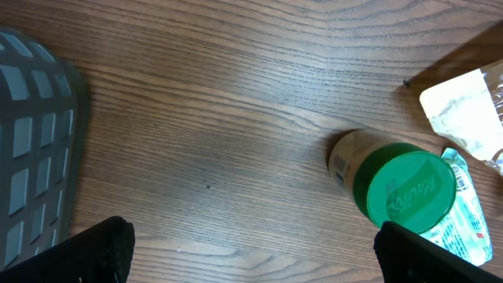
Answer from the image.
**If a tracker's offset is estimated x minus true x (rightward positive), and it put the estimate on the teal packet located at <460, 233> when the truth was the barcode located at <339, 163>, is the offset negative or positive?**
Positive

**Sliding the barcode straight sideways in the image until it meets the teal packet located at <460, 233>, which direction would it travel: left or right?**
Right

**If the image is revealed gradually from the bottom up, which of the teal packet located at <460, 233> or the green-lid jar appears first?**
The teal packet

**If you pan a magnifier upward starting at the photo's bottom edge, which of the teal packet located at <460, 233> or the barcode does it pass over first?**
The teal packet

**Hooking the green-lid jar and towing it leftward across the picture would take it which way, toward the centre or away from the centre?**
Toward the centre

